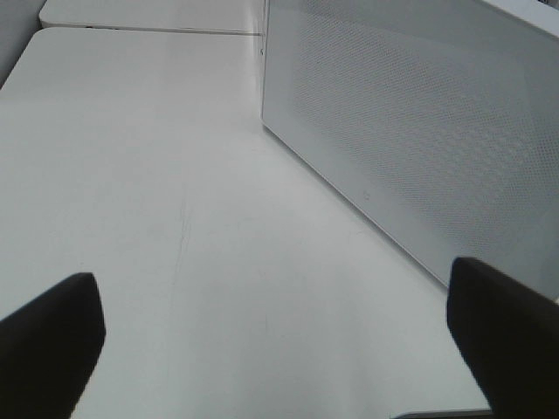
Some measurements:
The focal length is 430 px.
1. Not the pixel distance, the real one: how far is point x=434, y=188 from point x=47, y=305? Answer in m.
They're about 0.341 metres apart.
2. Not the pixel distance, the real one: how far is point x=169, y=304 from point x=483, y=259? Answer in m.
They're about 0.284 metres apart.
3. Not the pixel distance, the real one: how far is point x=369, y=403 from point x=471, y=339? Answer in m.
They're about 0.288 metres apart.
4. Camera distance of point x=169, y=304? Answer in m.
It's roughly 0.407 metres from the lens.
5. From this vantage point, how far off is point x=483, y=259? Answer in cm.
Close to 37.3 centimetres.
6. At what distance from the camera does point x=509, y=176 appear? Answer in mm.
Point x=509, y=176 sits about 317 millimetres away.
